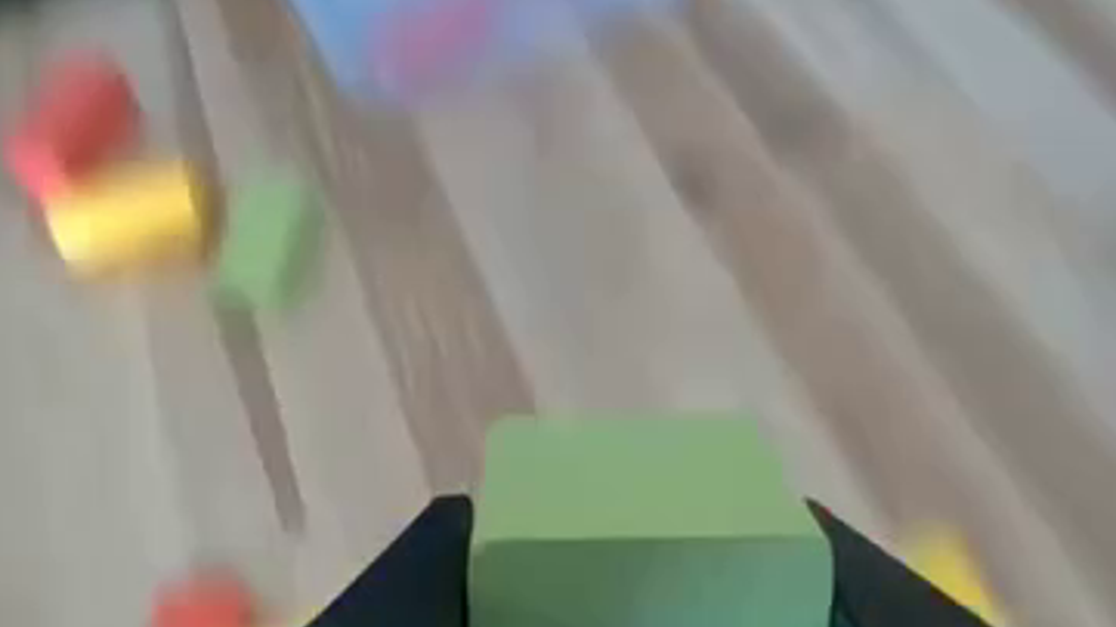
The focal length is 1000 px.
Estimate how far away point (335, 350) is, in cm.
38.4
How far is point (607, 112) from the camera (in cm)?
43.3
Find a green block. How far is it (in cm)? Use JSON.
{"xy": [653, 572], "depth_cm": 8.1}
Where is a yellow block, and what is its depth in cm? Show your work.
Location: (131, 217)
Endpoints: (51, 231), (209, 201)
Span in the image = √((209 − 51)² + (231 − 201)²) = 161 px
Actual span ≈ 6.5 cm
Depth = focal length × actual span / span in the image = 1000 × 6.5 / 161 = 40.4 cm
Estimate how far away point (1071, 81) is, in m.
0.407
